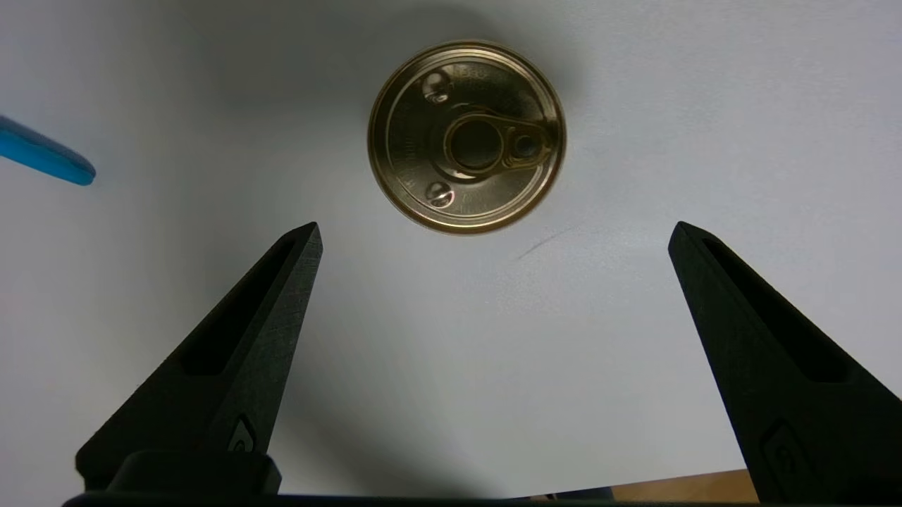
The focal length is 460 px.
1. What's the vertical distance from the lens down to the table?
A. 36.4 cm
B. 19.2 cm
B
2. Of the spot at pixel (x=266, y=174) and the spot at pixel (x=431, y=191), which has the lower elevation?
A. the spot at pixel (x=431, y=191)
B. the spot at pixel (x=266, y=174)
B
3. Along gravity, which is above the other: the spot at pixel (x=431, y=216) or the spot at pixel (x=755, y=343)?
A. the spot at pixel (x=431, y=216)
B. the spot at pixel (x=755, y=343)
B
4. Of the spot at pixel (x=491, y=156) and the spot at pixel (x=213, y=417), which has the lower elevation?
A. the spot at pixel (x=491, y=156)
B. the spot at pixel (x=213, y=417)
A
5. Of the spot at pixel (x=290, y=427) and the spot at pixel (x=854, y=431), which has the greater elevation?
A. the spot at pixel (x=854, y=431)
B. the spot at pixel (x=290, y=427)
A
